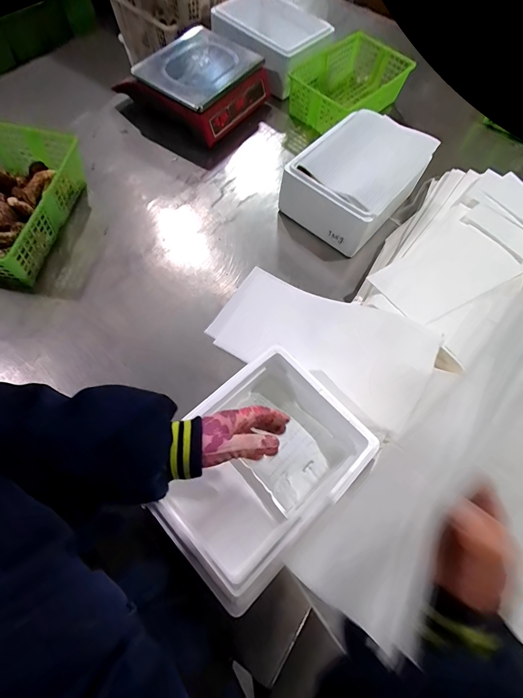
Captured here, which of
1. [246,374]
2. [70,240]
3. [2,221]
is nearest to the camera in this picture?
[246,374]

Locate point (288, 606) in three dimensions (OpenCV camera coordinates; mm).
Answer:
(40, 376, 486)

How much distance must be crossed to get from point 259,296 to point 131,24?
4.345ft

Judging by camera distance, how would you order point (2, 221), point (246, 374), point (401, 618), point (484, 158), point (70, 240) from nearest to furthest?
point (401, 618), point (246, 374), point (2, 221), point (70, 240), point (484, 158)

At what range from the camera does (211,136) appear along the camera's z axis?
0.889 metres

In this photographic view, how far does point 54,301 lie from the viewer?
0.696 m

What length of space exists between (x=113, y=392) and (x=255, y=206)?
660 millimetres

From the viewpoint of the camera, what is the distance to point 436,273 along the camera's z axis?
70.6cm

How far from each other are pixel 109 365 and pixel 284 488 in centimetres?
41.2

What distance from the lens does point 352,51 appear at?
101.1 centimetres

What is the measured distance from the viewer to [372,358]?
649 millimetres

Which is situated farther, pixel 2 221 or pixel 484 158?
pixel 484 158

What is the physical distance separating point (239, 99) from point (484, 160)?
79.2 cm

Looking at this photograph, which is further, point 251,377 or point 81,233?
point 81,233

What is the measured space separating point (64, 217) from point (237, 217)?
407 mm

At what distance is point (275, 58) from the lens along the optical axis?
929 millimetres

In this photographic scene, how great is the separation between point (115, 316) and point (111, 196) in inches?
13.43

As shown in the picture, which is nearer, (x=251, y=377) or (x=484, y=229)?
(x=251, y=377)

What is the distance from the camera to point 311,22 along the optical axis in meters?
1.092

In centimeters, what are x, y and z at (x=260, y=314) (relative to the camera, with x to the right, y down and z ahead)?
(-0.2, -7.2, 69.4)

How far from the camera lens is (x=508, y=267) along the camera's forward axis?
696mm

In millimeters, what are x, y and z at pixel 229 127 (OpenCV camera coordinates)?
(-89, -618, 928)

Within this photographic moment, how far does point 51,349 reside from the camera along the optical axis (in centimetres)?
63.7
